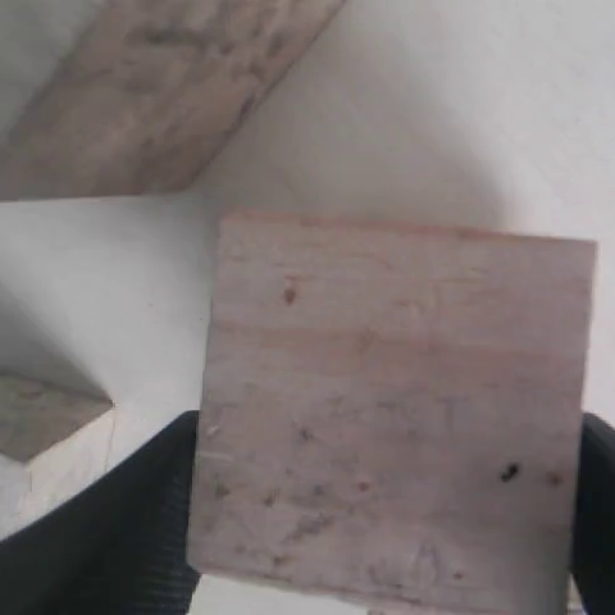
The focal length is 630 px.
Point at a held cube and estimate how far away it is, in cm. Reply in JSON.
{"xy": [393, 410], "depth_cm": 10.0}
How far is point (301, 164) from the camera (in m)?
0.163
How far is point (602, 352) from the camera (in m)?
0.164
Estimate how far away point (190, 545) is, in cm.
10.1
